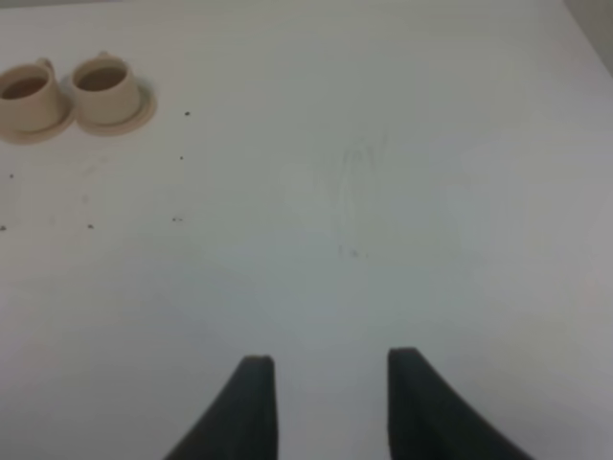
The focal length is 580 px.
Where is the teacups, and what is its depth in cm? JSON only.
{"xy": [101, 85], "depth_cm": 53.0}
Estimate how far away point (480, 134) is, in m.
0.50
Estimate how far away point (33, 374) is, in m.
0.38
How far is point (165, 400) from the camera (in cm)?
36.0
